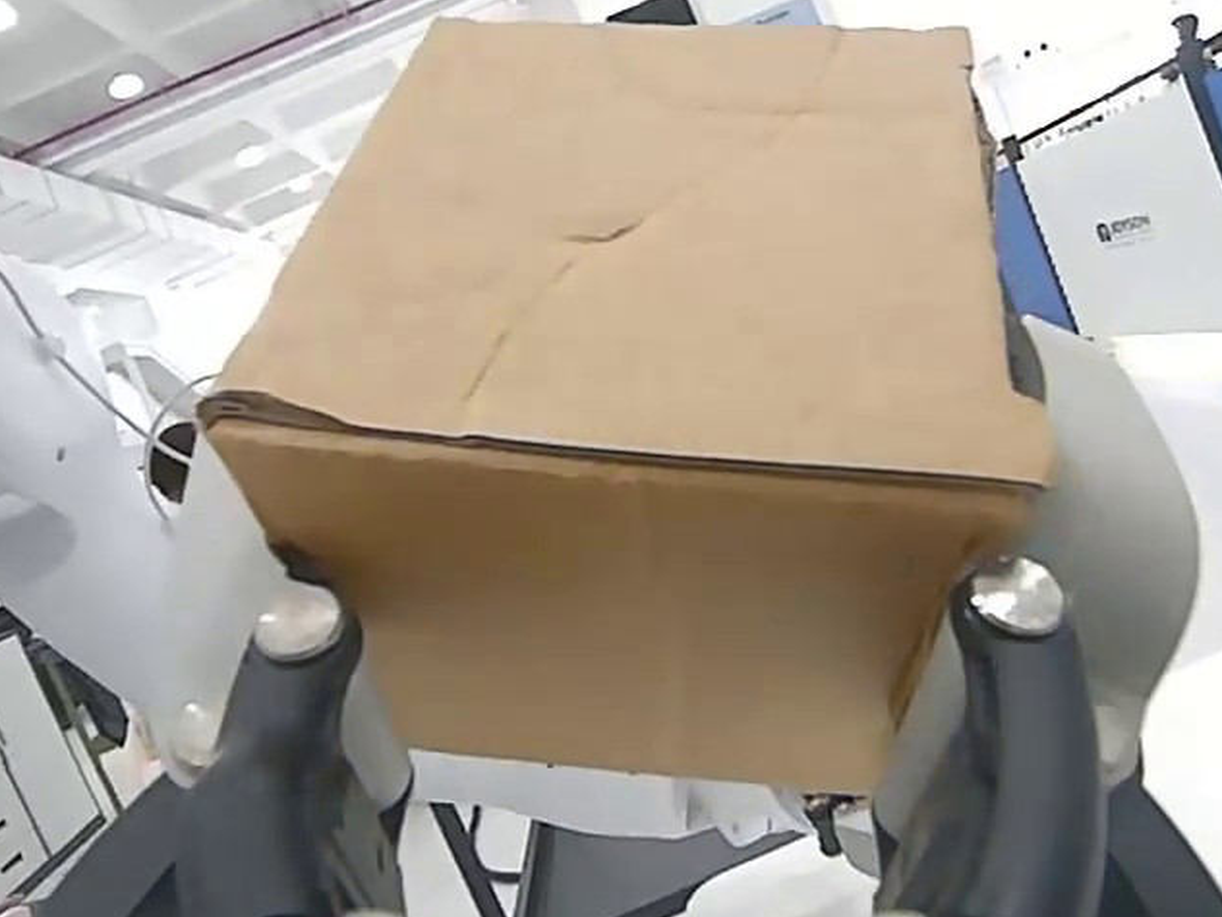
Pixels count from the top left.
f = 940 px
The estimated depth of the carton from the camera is 8.8 centimeters.
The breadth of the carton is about 7.7 centimeters.
